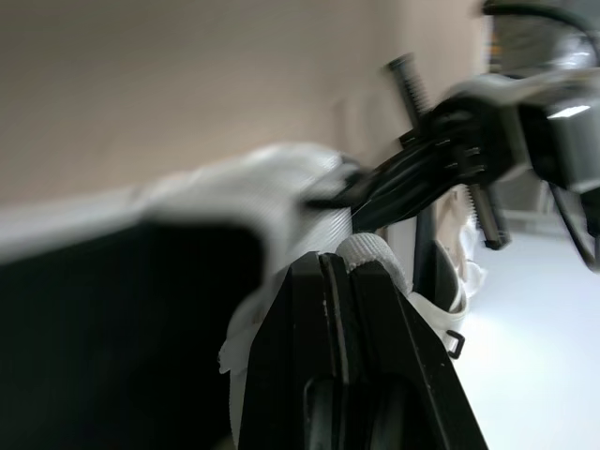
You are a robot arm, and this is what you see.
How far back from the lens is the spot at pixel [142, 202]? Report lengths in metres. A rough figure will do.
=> 0.11 metres
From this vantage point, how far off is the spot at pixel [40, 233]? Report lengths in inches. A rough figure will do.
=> 3 inches
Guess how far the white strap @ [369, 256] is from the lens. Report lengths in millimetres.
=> 90 millimetres
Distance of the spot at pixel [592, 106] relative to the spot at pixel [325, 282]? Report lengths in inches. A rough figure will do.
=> 6 inches
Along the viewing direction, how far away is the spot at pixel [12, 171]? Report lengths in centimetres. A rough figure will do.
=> 8 centimetres
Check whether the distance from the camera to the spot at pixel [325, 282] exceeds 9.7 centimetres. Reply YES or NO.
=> NO
